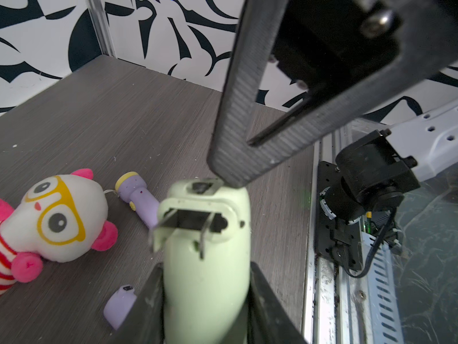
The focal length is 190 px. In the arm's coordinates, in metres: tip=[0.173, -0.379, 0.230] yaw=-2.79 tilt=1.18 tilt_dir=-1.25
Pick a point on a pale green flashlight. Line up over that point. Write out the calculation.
Pale green flashlight: pixel (206, 268)
Where the gripper would land: (202, 273)
Gap right in the image ≈ -0.001 m
Gap up in the image ≈ -0.006 m (as if seen from straight overhead; perspective puts the point's pixel above the landing spot)
Image right, in the arm's axes = (cos(yaw), sin(yaw)) = (cos(-2.79), sin(-2.79)) = (-0.939, -0.344)
Image up, in the arm's axes = (-sin(yaw), cos(yaw)) = (0.344, -0.939)
Move = gap right · image right + gap up · image up = -0.001 · (-0.939, -0.344) + (-0.006) · (0.344, -0.939) = (-0.001, 0.006) m
Target = tip + move = (0.173, -0.379) + (-0.001, 0.006) = (0.172, -0.373) m
Length of the move = √((-0.001)² + 0.006²) = 0.006 m
Lined up to begin with (within 0.02 m)? 0.006 < 0.02, so yes
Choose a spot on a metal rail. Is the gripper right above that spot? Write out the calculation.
Metal rail: pixel (321, 268)
Where the gripper would land: (202, 273)
Gap right in the image ≈ 0.203 m
Gap up in the image ≈ 0.060 m
Image right, in the arm's axes = (cos(yaw), sin(yaw)) = (cos(-2.79), sin(-2.79)) = (-0.939, -0.344)
Image up, in the arm's axes = (-sin(yaw), cos(yaw)) = (0.344, -0.939)
Move = gap right · image right + gap up · image up = 0.203 · (-0.939, -0.344) + 0.060 · (0.344, -0.939) = (-0.170, -0.126) m
Target = tip + move = (0.173, -0.379) + (-0.170, -0.126) = (0.003, -0.505) m
Length of the move = √((-0.170)² + (-0.126)²) = 0.212 m
Lined up (within 0.02 m)? 0.212 ≥ 0.02, so no
